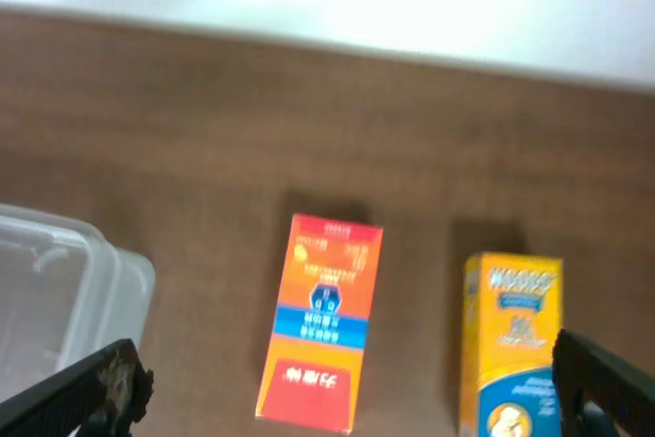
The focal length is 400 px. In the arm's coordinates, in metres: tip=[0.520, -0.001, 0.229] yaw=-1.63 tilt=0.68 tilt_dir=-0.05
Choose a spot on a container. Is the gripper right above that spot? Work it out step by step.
Container: at (47, 290)
Where the gripper would land: (335, 333)
Offset right in the image ≈ -0.245 m
Offset up in the image ≈ 0.032 m
Image right, in the arm's axes = (cos(yaw), sin(yaw)) = (cos(-1.63), sin(-1.63)) = (-0.059, -0.998)
Image up, in the arm's axes = (-sin(yaw), cos(yaw)) = (0.998, -0.059)
Move = offset right * image right + offset up * image up = -0.245 * (-0.059, -0.998) + 0.032 * (0.998, -0.059) = (0.046, 0.243) m
Goal = tip + move = (0.520, -0.001) + (0.046, 0.243) = (0.566, 0.242) m
Distance to move = sqrt(0.046^2 + 0.243^2) = 0.247 m
Lined up (within 0.02 m)? 0.247 >= 0.02, so no
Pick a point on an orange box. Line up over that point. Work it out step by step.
Orange box: at (307, 394)
Where the gripper would land: (335, 333)
Offset right in the image ≈ -0.019 m
Offset up in the image ≈ -0.041 m
Image right, in the arm's axes = (cos(yaw), sin(yaw)) = (cos(-1.63), sin(-1.63)) = (-0.059, -0.998)
Image up, in the arm's axes = (-sin(yaw), cos(yaw)) = (0.998, -0.059)
Move = offset right * image right + offset up * image up = -0.019 * (-0.059, -0.998) + (-0.041) * (0.998, -0.059) = (-0.040, 0.021) m
Goal = tip + move = (0.520, -0.001) + (-0.040, 0.021) = (0.480, 0.020) m
Distance to move = sqrt((-0.040)^2 + 0.021^2) = 0.045 m
Lined up before the move (within 0.02 m)? 0.045 >= 0.02, so no
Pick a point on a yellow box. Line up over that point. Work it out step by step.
Yellow box: at (509, 407)
Where the gripper would land: (335, 333)
Offset right in the image ≈ 0.117 m
Offset up in the image ≈ -0.047 m
Image right, in the arm's axes = (cos(yaw), sin(yaw)) = (cos(-1.63), sin(-1.63)) = (-0.059, -0.998)
Image up, in the arm's axes = (-sin(yaw), cos(yaw)) = (0.998, -0.059)
Move = offset right * image right + offset up * image up = 0.117 * (-0.059, -0.998) + (-0.047) * (0.998, -0.059) = (-0.054, -0.114) m
Goal = tip + move = (0.520, -0.001) + (-0.054, -0.114) = (0.466, -0.115) m
Distance to move = sqrt((-0.054)^2 + (-0.114)^2) = 0.126 m
Lined up before the move (within 0.02 m)? 0.126 >= 0.02, so no
